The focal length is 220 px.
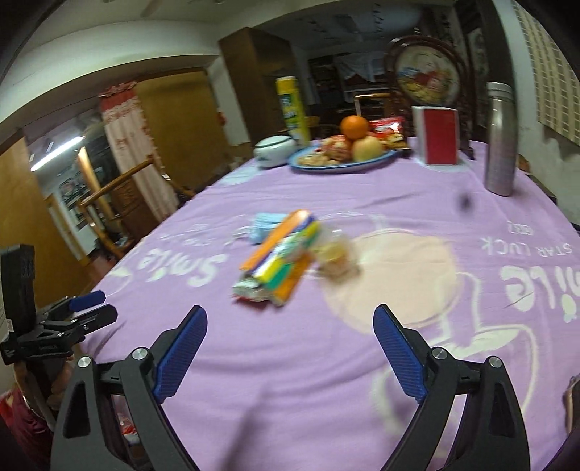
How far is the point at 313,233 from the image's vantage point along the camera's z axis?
255mm

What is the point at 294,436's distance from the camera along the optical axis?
0.374 ft

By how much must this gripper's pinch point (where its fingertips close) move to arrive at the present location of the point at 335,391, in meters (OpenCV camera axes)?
(0.032, 0.071, 0.008)

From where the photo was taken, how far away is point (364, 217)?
31.4cm

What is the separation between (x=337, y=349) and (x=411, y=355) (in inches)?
4.17

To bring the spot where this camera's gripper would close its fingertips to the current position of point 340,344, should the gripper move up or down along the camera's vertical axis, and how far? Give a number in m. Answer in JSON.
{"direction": "down", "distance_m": 0.046}

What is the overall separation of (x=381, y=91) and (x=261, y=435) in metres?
5.417

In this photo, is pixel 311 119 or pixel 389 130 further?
pixel 311 119

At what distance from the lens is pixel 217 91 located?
2093mm

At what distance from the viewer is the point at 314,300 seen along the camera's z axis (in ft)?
0.720

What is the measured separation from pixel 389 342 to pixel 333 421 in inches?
3.26

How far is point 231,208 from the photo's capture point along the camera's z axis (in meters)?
0.480

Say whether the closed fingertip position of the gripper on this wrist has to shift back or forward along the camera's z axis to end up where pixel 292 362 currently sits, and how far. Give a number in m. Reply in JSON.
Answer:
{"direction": "forward", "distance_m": 0.040}

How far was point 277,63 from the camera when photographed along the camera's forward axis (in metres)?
2.112

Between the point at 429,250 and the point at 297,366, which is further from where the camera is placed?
the point at 429,250

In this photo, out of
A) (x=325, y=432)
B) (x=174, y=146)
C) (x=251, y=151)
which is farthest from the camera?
(x=251, y=151)

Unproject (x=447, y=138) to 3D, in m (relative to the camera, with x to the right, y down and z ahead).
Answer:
(0.357, -0.247, 0.370)

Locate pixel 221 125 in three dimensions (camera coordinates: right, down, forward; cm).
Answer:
(-85.6, -148.4, 235.5)

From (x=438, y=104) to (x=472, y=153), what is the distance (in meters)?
0.159

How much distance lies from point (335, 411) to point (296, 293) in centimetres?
13.1

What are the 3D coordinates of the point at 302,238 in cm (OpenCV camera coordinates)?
(1.3, -0.8, 24.6)

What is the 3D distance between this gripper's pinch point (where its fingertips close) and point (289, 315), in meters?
0.089

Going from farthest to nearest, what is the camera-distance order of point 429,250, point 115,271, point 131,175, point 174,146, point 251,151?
point 251,151, point 174,146, point 131,175, point 115,271, point 429,250

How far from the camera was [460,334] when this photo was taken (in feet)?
0.449

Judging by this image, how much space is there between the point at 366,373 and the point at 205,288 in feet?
0.724

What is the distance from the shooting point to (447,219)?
25.5 cm

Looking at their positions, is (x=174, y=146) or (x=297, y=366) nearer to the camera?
(x=297, y=366)
